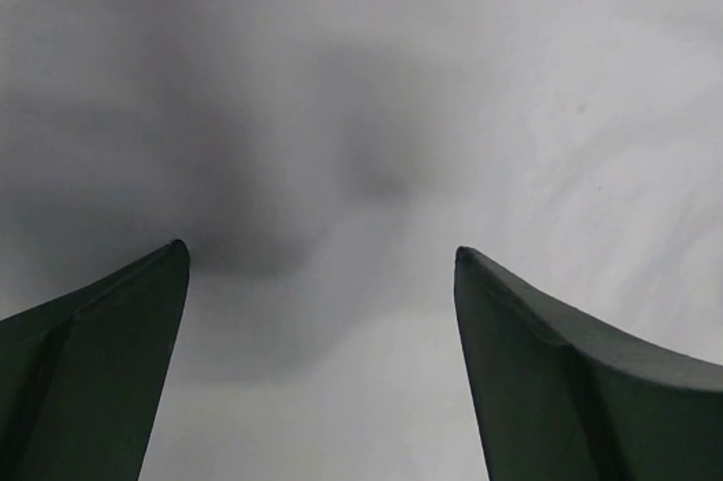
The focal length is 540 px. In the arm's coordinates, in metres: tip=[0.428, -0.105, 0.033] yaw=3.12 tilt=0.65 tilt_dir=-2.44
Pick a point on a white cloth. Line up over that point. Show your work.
White cloth: pixel (330, 70)
Spot straight below the gripper: (286, 223)
Offset right in the picture ≈ 0.014 m
Offset up in the picture ≈ 0.045 m
Picture right, in the arm's axes = (cos(yaw), sin(yaw)) = (cos(3.12), sin(3.12)) = (-1.000, 0.022)
Picture up, in the arm's axes = (-sin(yaw), cos(yaw)) = (-0.022, -1.000)
Move = offset right × picture right + offset up × picture up = 0.014 × (-1.000, 0.022) + 0.045 × (-0.022, -1.000) = (-0.015, -0.045) m
Target = tip + move = (0.428, -0.105) + (-0.015, -0.045) = (0.413, -0.150) m
Distance to move = √((-0.015)² + (-0.045)²) = 0.047 m
Lined up to begin with (within 0.02 m)? 0.047 ≥ 0.02, so no
